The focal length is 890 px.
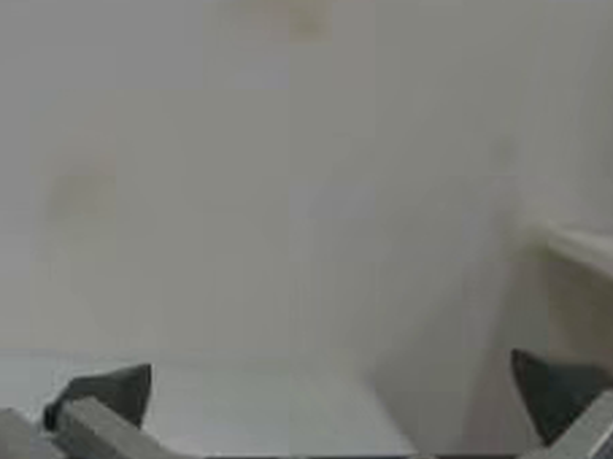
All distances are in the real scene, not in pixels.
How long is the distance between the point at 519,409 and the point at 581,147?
0.811 ft

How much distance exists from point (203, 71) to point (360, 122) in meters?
0.140

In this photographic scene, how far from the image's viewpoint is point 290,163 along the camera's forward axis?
752 millimetres

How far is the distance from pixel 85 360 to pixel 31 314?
0.191ft

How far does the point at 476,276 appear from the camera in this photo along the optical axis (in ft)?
2.640

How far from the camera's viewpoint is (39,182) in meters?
0.715

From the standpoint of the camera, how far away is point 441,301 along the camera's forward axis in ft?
2.631

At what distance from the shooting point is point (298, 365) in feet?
2.582

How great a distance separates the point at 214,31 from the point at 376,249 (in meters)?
0.233

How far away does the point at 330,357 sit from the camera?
0.791m

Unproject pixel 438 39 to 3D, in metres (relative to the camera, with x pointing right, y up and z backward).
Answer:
(0.113, 0.164, -0.758)

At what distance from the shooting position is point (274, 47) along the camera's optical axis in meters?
0.731

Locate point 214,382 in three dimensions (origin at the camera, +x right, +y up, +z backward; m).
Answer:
(-0.076, -0.124, -0.742)

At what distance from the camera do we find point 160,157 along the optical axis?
72.9 cm

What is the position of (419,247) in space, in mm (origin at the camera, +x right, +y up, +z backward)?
(99, -14, -789)

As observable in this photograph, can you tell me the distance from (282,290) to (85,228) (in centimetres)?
17.4

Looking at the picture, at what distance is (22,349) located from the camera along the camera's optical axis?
0.736 m

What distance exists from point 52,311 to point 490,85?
41.9 cm
